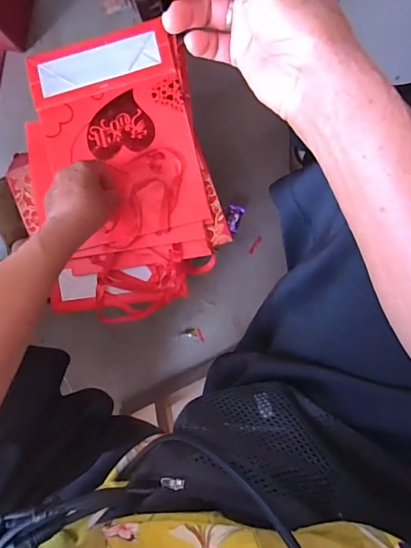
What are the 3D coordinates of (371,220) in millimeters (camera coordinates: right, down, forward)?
(96, -31, 238)

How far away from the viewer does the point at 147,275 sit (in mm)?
553

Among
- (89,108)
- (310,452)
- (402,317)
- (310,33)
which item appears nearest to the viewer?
(310,33)

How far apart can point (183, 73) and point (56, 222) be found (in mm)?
281

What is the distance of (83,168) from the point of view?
455 millimetres

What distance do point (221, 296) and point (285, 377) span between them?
42.8cm

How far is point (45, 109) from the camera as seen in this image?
0.533m

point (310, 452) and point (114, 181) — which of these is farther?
point (114, 181)

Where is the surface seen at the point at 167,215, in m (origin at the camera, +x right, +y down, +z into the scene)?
(-0.049, -0.075, 0.530)

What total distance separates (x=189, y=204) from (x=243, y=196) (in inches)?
9.48

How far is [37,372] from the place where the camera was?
448 millimetres

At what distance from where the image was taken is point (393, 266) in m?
0.238

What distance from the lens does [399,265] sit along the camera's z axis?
23.4 cm

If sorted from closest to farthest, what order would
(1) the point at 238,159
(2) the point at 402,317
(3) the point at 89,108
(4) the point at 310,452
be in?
(2) the point at 402,317 → (4) the point at 310,452 → (3) the point at 89,108 → (1) the point at 238,159

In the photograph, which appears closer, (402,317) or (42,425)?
(402,317)

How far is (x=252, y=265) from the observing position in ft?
2.497

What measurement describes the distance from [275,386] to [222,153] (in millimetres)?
492

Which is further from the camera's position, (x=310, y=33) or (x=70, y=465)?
(x=70, y=465)

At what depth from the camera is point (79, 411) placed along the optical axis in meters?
0.431

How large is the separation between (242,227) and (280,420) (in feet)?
1.598

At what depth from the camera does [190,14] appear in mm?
269

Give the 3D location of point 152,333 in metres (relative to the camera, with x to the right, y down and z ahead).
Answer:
(-0.099, 0.112, 0.769)

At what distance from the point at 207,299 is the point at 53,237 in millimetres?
422
